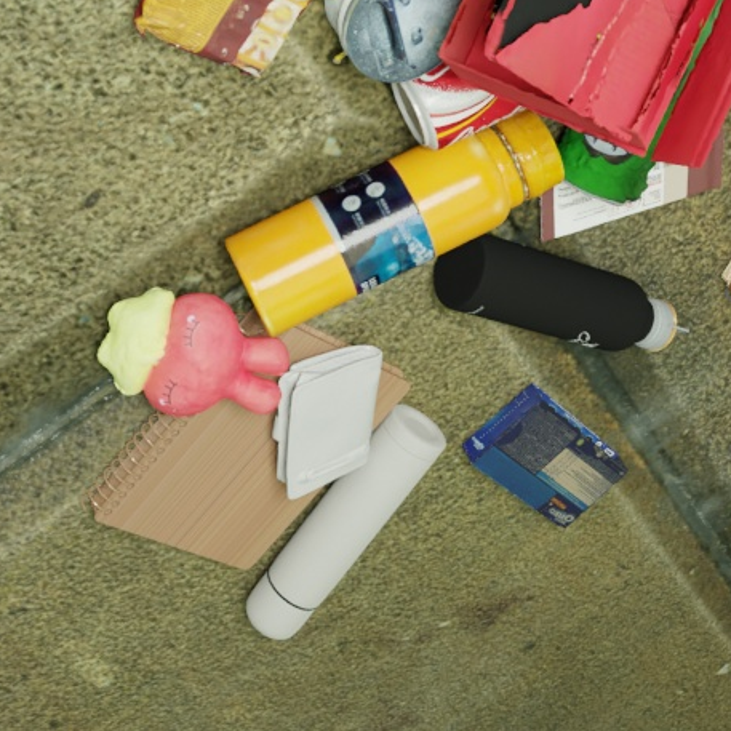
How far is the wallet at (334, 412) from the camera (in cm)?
110.1
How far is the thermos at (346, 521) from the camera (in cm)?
118.6
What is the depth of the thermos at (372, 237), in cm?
102.2
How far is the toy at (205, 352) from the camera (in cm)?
102.1
